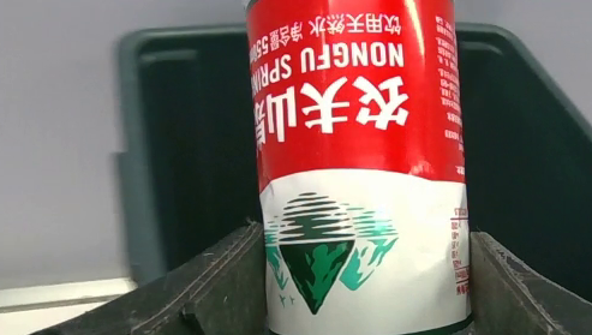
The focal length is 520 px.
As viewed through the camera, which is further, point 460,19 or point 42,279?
point 42,279

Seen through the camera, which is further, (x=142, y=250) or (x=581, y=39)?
(x=581, y=39)

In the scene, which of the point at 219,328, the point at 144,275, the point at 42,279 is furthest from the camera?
the point at 42,279

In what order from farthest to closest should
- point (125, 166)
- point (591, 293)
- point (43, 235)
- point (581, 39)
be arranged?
point (43, 235), point (581, 39), point (591, 293), point (125, 166)

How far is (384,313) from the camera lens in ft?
0.38

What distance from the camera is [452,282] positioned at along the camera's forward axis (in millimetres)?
120

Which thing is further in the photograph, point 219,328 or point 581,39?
point 581,39

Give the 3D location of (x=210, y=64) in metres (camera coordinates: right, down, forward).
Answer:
(-0.057, -0.072, 0.381)

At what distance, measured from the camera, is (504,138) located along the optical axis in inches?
17.00

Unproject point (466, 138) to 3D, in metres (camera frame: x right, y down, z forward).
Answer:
(0.164, -0.028, 0.482)

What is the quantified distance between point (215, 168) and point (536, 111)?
0.27m

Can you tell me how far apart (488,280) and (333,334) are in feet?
0.12

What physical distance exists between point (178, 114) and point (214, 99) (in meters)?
0.03

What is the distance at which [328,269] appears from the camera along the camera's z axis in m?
0.12

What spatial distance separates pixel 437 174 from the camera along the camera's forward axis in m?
0.12

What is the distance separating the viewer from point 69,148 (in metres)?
0.47

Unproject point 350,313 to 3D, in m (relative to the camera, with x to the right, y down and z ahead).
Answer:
(0.013, 0.033, 0.118)

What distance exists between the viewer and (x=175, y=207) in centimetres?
46.9

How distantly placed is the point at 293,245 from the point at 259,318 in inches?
0.84

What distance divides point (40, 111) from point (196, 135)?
0.12 meters

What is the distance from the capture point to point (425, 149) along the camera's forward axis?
0.403 ft

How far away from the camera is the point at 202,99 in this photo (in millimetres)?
400

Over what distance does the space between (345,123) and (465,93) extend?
1.239 ft
